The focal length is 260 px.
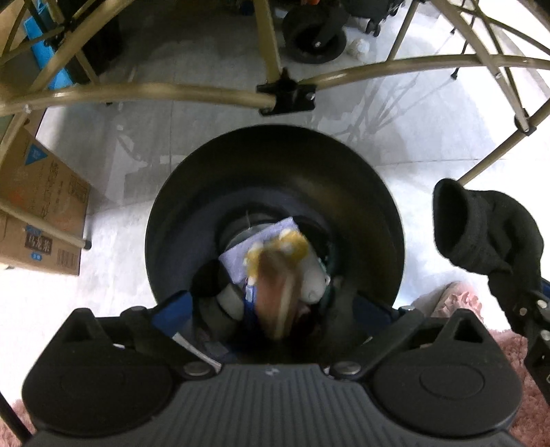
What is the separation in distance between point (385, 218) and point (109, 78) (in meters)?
0.875

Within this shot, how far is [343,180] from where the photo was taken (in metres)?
0.257

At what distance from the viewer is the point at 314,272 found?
378 mm

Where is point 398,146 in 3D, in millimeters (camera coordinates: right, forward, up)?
(307, 552, 205)

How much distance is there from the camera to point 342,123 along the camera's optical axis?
1.837 ft

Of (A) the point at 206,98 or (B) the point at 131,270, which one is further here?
(B) the point at 131,270

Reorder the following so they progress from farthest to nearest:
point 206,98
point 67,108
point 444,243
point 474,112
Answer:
point 474,112
point 67,108
point 206,98
point 444,243

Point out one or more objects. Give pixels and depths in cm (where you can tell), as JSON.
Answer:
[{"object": "black bin", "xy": [377, 192], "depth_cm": 22.3}, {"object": "yellow-white soft toy", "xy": [293, 245], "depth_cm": 37.1}, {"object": "pale cloth", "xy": [241, 253]}]

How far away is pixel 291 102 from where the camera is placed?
7.58 inches

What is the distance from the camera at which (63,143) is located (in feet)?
1.735

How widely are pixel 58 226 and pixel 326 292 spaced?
516 mm

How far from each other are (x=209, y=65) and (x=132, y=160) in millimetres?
347

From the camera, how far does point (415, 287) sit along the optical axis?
464mm

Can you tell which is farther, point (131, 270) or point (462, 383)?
point (131, 270)

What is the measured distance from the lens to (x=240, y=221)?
0.433m

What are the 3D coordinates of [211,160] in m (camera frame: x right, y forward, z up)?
(-0.060, 0.239, 0.069)

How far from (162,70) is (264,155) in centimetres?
60.6

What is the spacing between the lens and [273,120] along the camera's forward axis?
1.817 ft
